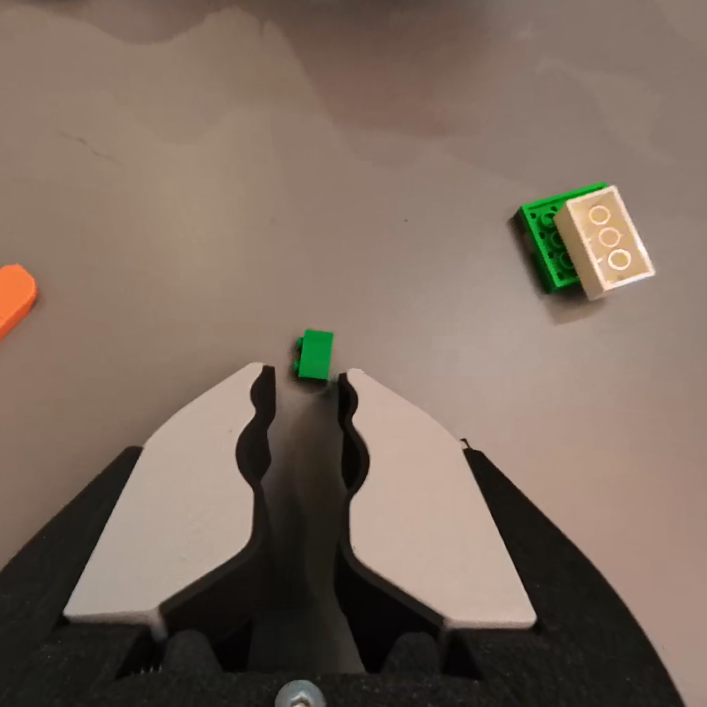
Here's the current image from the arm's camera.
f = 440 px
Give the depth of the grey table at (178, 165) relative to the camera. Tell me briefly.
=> It's roughly 167 millimeters from the lens.
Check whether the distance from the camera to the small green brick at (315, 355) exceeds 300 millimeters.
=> nope
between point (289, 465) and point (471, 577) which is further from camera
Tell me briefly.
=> Farther: point (289, 465)
